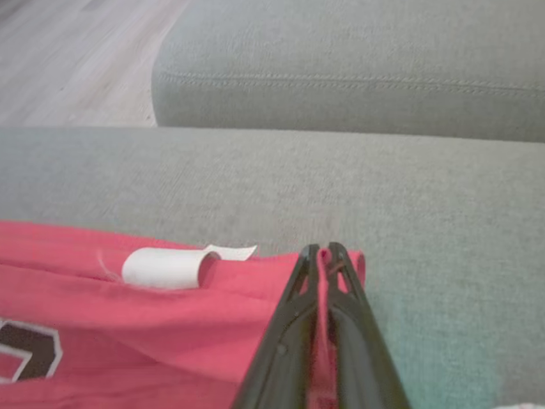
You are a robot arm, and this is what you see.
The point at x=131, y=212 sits 22 centimetres from the camera.
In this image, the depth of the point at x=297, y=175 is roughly 21 centimetres.
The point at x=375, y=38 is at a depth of 32 centimetres.
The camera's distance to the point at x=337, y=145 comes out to 24 centimetres.
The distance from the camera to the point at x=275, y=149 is 24 centimetres.
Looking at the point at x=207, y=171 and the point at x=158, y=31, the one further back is the point at x=158, y=31.
